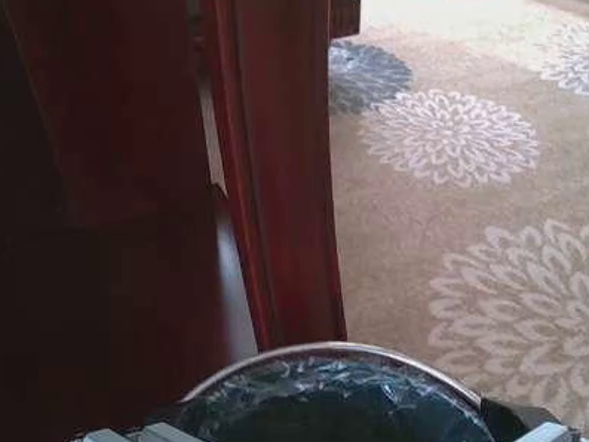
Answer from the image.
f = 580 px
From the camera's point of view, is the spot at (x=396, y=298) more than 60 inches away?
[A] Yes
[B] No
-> B
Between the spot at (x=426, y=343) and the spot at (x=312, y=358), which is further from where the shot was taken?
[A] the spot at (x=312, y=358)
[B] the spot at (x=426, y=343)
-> B
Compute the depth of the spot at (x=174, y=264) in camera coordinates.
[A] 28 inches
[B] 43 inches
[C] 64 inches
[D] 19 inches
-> A
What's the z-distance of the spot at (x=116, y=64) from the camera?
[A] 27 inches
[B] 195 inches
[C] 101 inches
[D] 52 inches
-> A
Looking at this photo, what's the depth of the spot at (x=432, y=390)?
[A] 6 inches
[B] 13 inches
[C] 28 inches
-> B
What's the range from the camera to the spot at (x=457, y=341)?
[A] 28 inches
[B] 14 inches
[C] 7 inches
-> A
